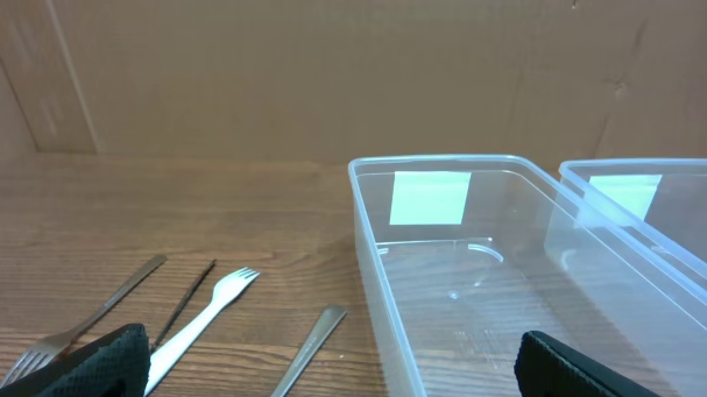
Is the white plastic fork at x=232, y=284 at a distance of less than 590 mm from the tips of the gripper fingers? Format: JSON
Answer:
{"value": true}
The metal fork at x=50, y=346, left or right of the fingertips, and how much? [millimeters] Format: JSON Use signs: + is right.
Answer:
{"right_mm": -214}
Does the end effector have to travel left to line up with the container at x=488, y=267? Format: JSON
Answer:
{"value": false}
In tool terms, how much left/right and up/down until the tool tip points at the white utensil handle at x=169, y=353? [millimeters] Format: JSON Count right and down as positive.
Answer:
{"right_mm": -127, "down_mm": 153}
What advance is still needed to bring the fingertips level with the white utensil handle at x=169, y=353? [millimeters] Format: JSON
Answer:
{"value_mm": 139}
